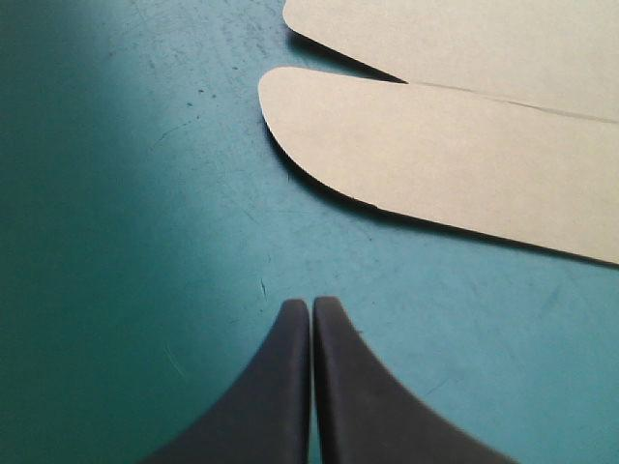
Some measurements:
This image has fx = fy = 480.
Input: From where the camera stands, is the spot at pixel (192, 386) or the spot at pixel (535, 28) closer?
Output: Going with the spot at pixel (192, 386).
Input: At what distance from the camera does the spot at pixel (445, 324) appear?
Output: Around 23.7 cm.
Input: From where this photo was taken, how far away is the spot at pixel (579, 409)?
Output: Roughly 21.5 cm from the viewpoint.
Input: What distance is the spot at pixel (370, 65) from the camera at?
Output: 33.2 cm or so.
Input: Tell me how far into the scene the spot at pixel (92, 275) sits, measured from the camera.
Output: That's 25.7 cm.
